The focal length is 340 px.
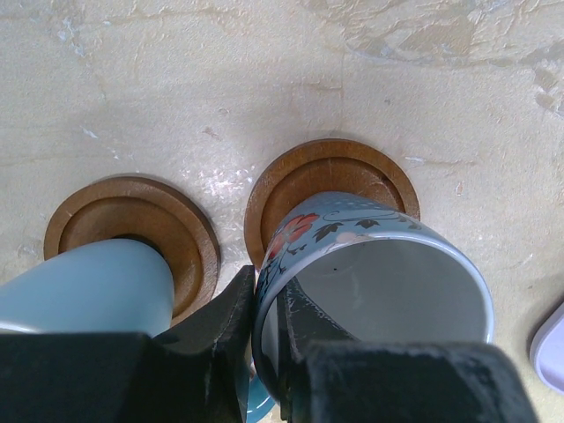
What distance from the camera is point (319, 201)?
0.18m

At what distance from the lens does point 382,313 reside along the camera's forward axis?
176 millimetres

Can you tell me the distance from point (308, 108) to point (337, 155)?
0.03m

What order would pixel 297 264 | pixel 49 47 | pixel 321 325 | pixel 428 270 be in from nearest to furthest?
pixel 321 325
pixel 297 264
pixel 428 270
pixel 49 47

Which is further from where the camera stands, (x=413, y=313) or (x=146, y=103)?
(x=146, y=103)

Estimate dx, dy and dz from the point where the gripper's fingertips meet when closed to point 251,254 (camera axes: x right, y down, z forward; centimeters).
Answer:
(-1.4, 0.0, 6.9)

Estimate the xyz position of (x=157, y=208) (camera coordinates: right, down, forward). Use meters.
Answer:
(-0.079, -0.004, 0.209)

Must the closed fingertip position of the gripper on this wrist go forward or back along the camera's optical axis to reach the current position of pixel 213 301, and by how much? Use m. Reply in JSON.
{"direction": "back", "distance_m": 0.048}

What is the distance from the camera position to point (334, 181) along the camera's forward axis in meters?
0.21

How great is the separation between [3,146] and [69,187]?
4.3 centimetres

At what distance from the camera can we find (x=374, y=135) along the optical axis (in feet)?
0.68

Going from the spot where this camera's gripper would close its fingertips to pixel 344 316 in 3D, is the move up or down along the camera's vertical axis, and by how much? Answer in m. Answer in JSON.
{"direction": "down", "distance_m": 0.031}

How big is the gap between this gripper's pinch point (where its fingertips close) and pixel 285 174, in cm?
7.3

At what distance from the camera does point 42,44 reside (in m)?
0.19

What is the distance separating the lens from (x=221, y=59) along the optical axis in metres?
0.19

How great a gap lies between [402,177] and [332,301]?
0.08 m

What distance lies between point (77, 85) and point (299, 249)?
0.564 feet

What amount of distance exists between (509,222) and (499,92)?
3.30 inches

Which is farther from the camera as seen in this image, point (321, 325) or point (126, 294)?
point (126, 294)

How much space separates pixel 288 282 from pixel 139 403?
0.08 metres

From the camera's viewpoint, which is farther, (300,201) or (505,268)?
(505,268)

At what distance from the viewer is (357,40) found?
0.19 metres

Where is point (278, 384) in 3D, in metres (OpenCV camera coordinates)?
(-0.003, 0.056, 0.113)

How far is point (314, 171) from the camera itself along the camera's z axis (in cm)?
20.4

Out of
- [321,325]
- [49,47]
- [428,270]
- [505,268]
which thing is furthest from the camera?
[505,268]

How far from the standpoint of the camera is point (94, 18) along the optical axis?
0.18 metres

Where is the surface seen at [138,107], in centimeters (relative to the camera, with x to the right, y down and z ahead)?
(-8.6, -6.3, 19.9)
